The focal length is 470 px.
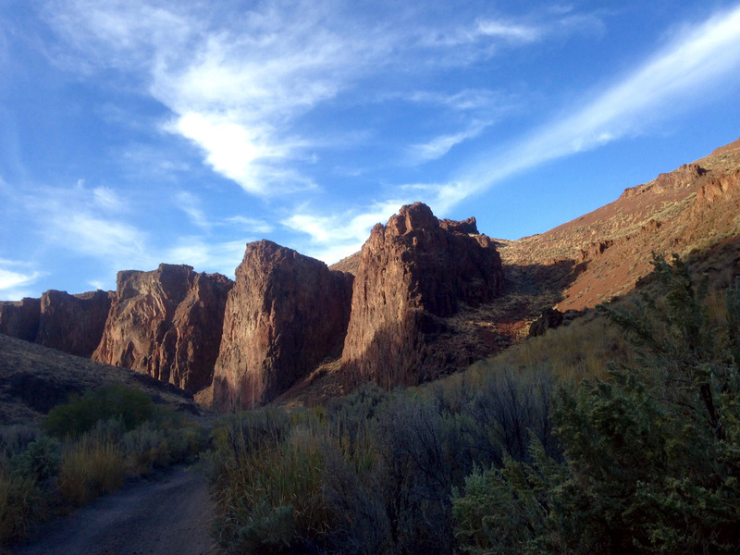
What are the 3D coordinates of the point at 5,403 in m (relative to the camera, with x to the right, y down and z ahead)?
(-22.33, 7.73, 28.69)

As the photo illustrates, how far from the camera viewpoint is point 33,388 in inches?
1258

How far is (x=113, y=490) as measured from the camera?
1066 centimetres

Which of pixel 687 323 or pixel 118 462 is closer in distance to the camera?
pixel 687 323

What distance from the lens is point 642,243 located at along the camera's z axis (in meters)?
33.1

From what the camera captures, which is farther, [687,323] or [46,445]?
[46,445]

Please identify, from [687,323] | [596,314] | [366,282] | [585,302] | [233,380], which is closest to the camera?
[687,323]

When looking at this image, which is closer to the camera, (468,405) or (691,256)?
(468,405)

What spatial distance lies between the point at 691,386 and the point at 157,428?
21560 mm

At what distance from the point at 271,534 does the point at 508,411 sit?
2895mm

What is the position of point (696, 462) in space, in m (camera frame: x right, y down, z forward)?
(1.48, 0.84, 2.12)

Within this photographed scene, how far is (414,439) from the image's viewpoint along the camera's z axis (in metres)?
5.06

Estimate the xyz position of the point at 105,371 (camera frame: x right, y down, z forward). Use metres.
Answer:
(-23.31, 8.29, 41.38)

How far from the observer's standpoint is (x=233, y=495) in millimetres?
6645

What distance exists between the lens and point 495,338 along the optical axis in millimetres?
31359

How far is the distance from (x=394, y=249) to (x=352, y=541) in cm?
3502

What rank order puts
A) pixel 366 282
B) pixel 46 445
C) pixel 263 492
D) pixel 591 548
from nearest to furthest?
pixel 591 548, pixel 263 492, pixel 46 445, pixel 366 282

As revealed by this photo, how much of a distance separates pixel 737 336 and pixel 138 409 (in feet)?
78.3

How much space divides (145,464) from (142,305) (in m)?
63.0

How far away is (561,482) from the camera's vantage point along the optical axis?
242cm

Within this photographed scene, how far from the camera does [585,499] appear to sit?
2.12 meters

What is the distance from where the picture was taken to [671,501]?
184 centimetres

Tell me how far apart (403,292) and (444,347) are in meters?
6.67
